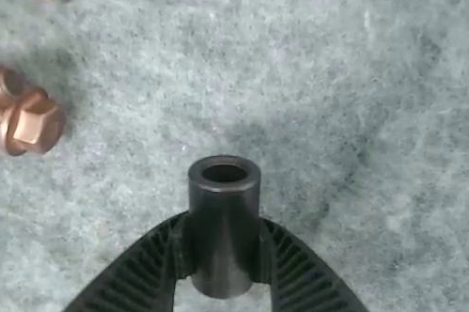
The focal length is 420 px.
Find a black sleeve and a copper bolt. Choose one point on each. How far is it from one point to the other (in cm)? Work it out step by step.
Black sleeve: at (225, 217), depth ≈ 10.7 cm
Copper bolt: at (12, 114), depth ≈ 11.1 cm
Difference across the image ≈ 6.2 cm
Depth difference = 11.1 − 10.7 = 0.4 cm
Straight-line distance = √(difference across the image² + depth difference²) = √(6.2² + 0.4²) = 6.2 cm
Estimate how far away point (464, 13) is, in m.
0.131
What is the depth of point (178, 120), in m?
0.131
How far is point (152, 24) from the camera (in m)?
0.128
